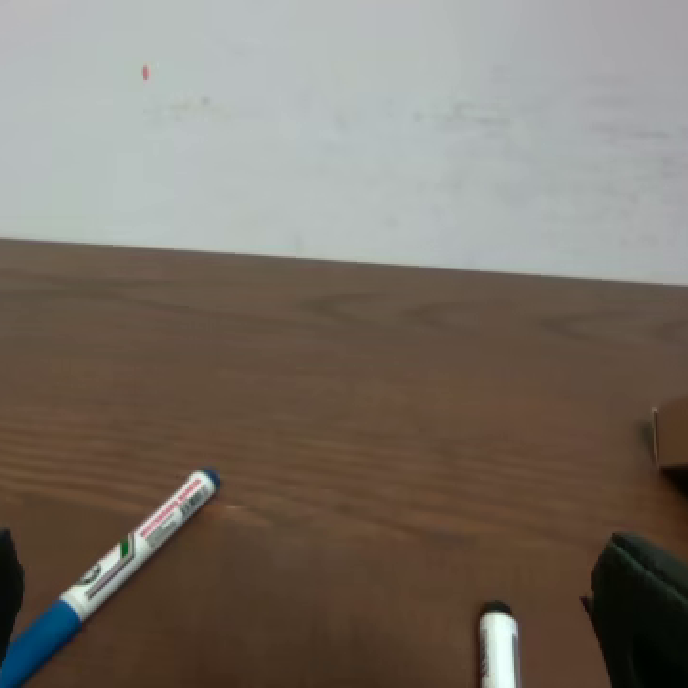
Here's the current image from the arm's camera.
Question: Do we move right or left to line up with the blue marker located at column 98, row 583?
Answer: The answer is left.

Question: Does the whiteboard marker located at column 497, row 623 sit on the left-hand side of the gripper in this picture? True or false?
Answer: false

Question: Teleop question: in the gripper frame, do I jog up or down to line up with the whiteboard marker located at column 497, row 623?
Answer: Move down.

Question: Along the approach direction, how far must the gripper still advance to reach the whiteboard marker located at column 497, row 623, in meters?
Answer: It's 0.111 m.

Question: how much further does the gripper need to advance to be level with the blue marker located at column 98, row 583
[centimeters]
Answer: Still 12.8 cm.

